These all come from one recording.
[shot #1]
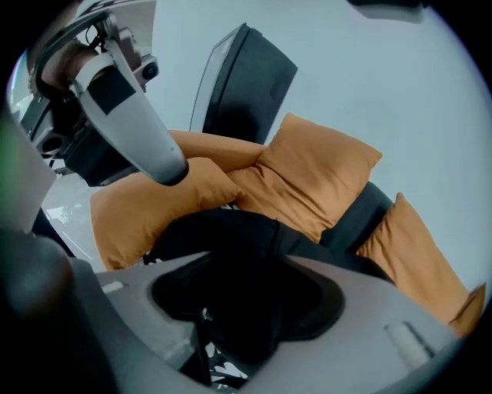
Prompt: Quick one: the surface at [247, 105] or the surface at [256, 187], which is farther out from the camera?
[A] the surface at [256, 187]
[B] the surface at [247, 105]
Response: [B] the surface at [247, 105]

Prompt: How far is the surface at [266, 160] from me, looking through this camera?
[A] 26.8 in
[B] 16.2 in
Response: [B] 16.2 in

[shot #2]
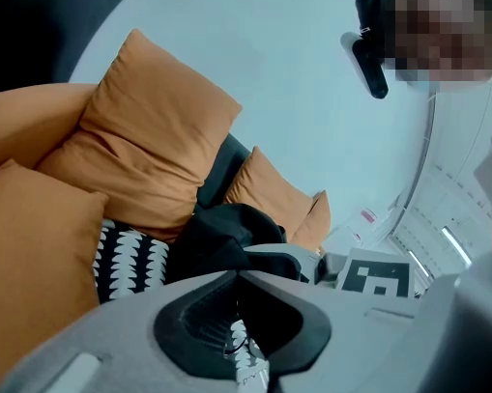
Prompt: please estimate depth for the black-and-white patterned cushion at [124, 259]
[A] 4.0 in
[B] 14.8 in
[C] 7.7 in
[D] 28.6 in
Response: [C] 7.7 in

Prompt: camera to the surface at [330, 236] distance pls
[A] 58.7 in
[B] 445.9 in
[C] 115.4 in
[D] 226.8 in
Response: [A] 58.7 in

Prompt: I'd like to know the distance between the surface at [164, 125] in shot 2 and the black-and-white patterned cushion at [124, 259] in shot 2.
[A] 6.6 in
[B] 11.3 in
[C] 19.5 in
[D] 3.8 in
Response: [B] 11.3 in

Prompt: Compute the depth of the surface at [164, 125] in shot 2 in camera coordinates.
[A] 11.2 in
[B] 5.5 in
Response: [A] 11.2 in

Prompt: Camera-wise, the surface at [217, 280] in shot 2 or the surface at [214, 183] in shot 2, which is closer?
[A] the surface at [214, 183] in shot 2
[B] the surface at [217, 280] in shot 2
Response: [B] the surface at [217, 280] in shot 2

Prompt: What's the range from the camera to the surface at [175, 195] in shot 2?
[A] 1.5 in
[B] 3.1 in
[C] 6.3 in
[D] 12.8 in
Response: [D] 12.8 in

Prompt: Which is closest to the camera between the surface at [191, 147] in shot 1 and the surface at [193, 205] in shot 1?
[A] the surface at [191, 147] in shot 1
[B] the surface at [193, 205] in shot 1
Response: [B] the surface at [193, 205] in shot 1

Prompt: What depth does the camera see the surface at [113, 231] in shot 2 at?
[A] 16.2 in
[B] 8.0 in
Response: [B] 8.0 in

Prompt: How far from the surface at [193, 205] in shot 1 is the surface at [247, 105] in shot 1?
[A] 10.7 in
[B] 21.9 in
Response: [B] 21.9 in

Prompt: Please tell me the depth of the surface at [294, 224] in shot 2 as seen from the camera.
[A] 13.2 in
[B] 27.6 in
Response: [B] 27.6 in

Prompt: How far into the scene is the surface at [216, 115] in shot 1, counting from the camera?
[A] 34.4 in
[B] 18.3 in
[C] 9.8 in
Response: [B] 18.3 in

